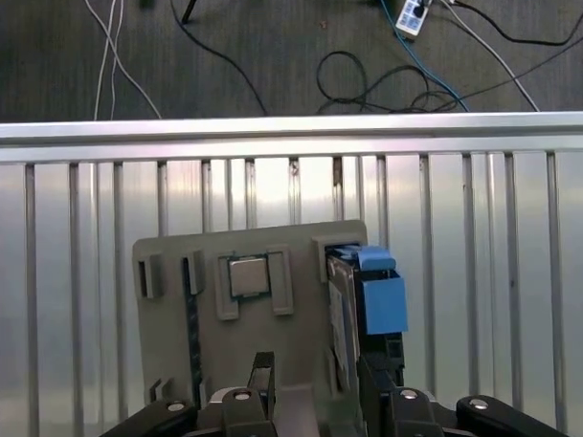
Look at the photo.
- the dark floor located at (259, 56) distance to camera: 1.214 m
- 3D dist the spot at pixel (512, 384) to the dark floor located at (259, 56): 1.140 m
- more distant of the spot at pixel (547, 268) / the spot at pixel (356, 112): the spot at pixel (356, 112)
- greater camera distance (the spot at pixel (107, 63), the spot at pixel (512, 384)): the spot at pixel (107, 63)
